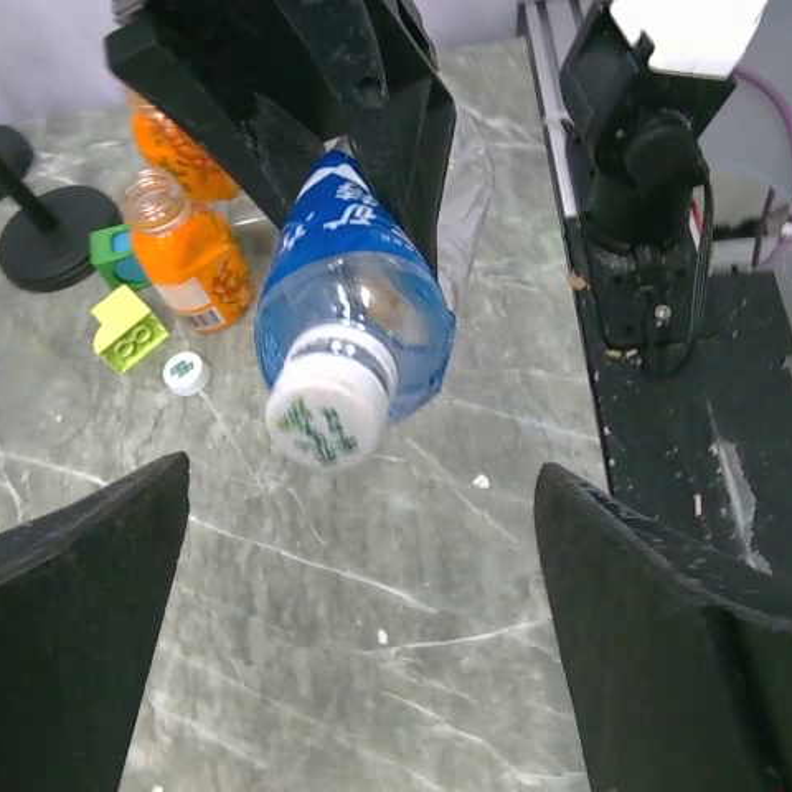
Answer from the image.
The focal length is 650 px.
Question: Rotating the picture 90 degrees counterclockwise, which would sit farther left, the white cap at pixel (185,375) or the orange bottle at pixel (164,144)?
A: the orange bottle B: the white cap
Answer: A

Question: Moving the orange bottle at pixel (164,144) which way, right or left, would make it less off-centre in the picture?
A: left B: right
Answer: B

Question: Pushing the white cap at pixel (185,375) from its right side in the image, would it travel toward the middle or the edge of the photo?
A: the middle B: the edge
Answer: B

